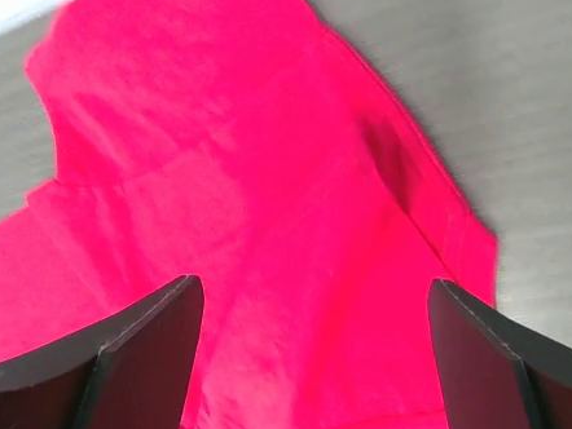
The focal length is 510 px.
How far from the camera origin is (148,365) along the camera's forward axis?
0.349 feet

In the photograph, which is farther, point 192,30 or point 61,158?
point 61,158

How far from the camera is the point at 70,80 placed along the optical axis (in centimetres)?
35.6

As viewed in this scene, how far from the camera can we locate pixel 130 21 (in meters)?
0.324

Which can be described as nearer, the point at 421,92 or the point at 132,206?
the point at 421,92

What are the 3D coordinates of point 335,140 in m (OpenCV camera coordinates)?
(0.027, -0.040, 0.272)

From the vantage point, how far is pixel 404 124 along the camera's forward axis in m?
0.254

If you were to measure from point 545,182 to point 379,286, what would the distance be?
0.321 ft

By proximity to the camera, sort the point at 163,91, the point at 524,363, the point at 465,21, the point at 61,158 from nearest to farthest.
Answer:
the point at 524,363
the point at 465,21
the point at 163,91
the point at 61,158

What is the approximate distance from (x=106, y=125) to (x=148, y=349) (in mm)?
276

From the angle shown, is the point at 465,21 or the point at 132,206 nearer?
the point at 465,21

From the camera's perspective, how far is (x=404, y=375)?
0.892 feet

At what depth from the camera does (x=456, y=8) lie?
239 millimetres

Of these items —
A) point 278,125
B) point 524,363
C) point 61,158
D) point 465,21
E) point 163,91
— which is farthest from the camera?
point 61,158

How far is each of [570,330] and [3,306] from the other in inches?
16.85

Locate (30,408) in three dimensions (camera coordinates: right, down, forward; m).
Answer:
(-0.032, 0.025, 0.065)

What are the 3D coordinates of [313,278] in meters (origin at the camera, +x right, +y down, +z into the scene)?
(0.016, 0.037, 0.289)

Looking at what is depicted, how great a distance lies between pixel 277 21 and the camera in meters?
0.281

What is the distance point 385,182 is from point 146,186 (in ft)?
0.534

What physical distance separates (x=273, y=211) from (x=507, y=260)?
131 mm

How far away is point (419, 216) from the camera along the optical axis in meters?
0.255

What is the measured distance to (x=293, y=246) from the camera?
293 millimetres
